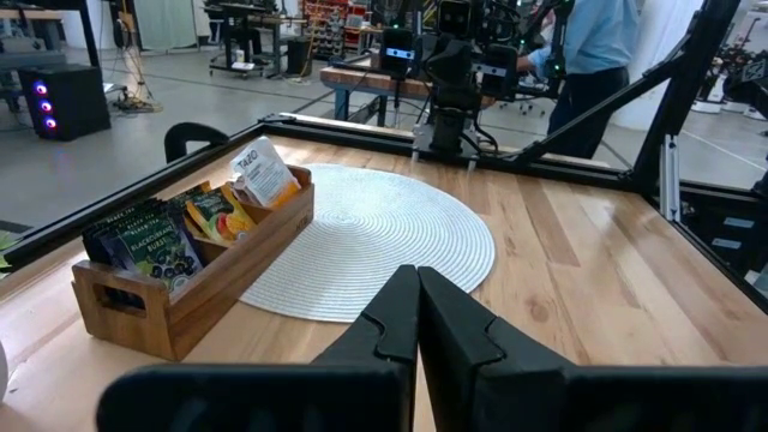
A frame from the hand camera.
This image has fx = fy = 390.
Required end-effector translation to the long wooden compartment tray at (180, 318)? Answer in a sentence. In the tool frame, the long wooden compartment tray at (180, 318) is offset from the fingertips by 16.0 cm to the left, 10.7 cm down and 14.2 cm forward.
